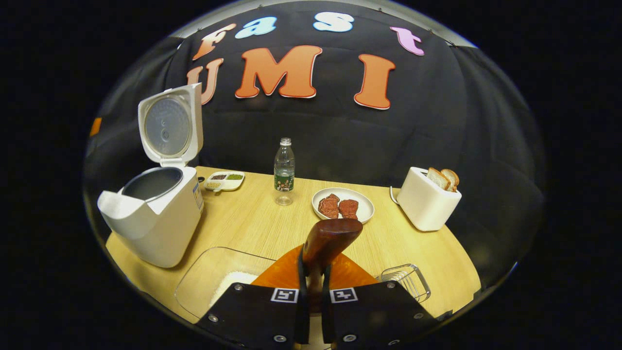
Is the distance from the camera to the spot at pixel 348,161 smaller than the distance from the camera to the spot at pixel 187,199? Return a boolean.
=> False
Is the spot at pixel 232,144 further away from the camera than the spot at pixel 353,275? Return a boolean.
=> True
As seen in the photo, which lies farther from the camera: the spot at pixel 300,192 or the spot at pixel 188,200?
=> The spot at pixel 300,192
